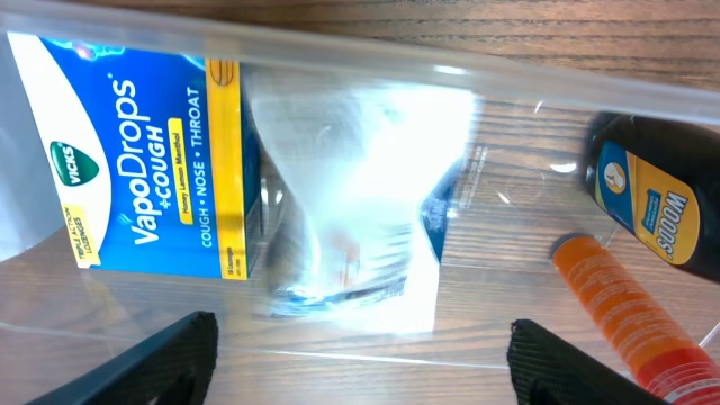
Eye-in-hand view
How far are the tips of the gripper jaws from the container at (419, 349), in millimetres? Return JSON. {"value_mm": 182}
